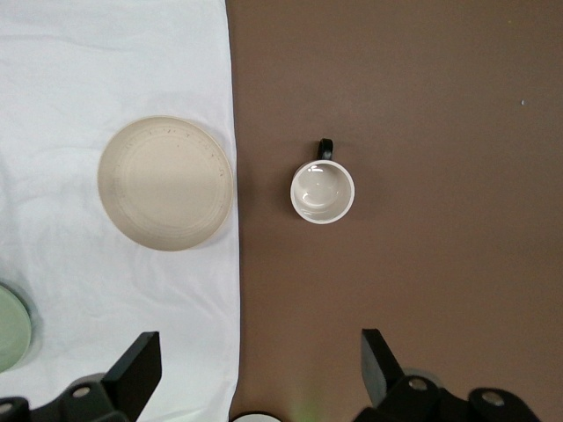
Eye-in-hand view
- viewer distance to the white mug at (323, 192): 59.1 cm.
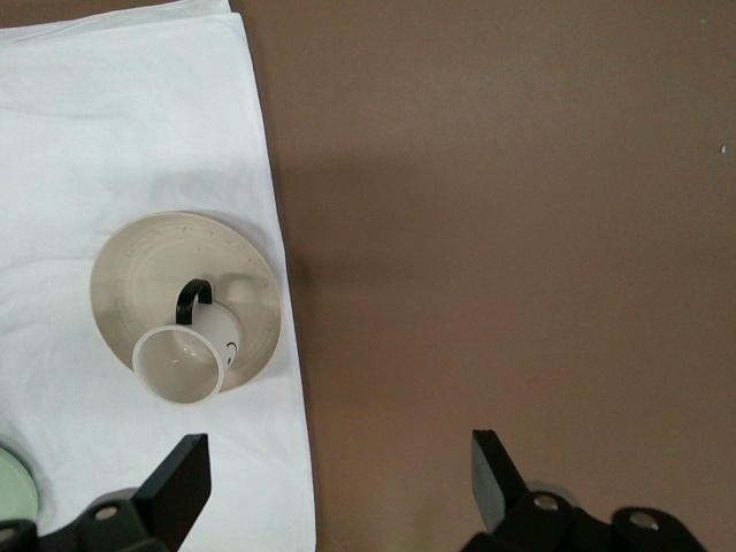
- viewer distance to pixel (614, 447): 58.0 cm.
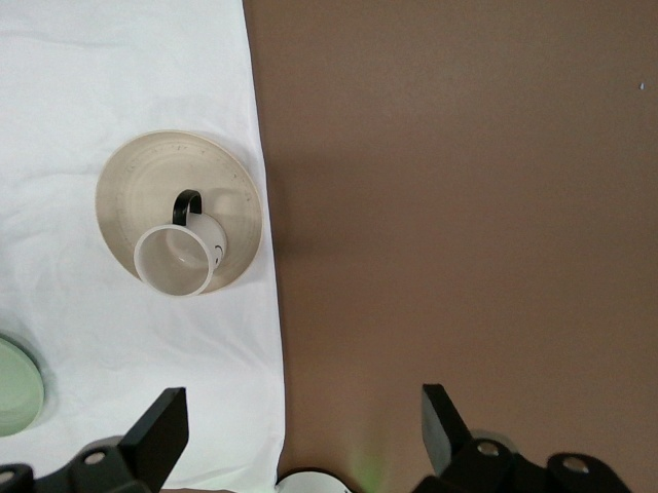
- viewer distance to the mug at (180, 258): 56.7 cm.
